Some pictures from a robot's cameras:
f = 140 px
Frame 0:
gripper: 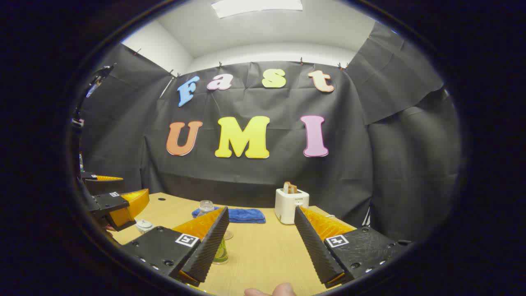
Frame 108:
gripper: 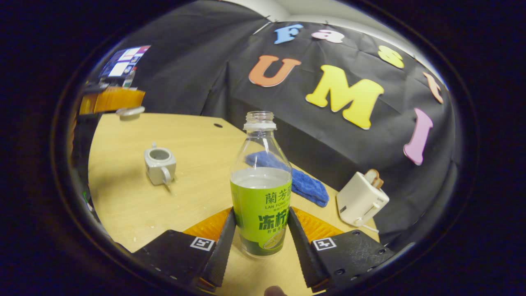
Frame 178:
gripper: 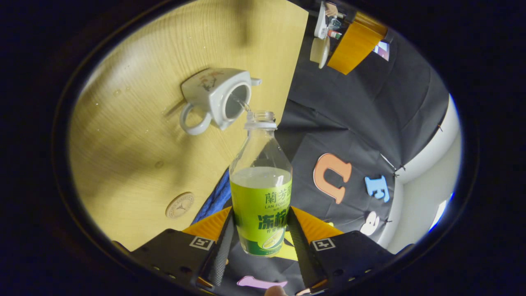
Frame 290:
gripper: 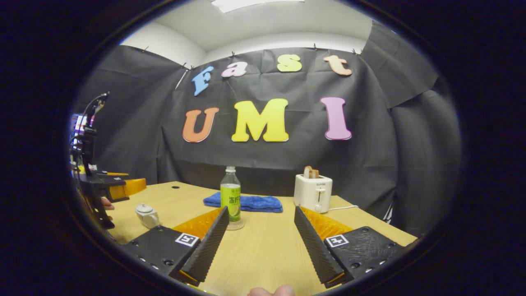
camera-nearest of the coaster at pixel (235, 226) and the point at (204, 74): The coaster at pixel (235, 226).
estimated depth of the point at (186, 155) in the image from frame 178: 23.4 centimetres.
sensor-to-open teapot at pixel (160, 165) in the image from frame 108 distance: 19.0 centimetres.
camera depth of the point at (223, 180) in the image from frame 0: 78.4 centimetres.
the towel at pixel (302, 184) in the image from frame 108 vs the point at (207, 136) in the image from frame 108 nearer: The towel at pixel (302, 184) in the image from frame 108.
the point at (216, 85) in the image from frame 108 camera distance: 96.2 centimetres.
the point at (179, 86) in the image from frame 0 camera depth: 114.3 centimetres.
